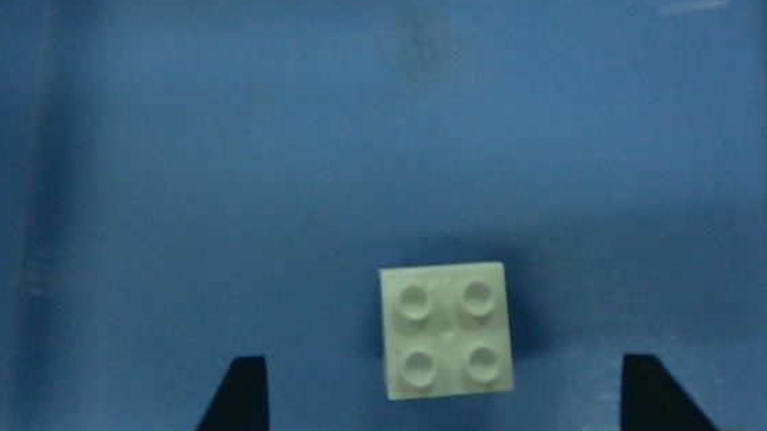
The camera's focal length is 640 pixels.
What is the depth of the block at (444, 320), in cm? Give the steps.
Real size ≈ 3.3 cm
Endpoints: (441, 266), (450, 394)
Apparent size = √((450 - 441)² + (394 - 266)²) = 128 px
Depth = focal length · real size / apparent size = 640 · 3.3 / 128 = 16.5 cm
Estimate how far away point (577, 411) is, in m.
0.188
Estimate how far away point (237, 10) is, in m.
0.202
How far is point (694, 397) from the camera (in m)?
0.190
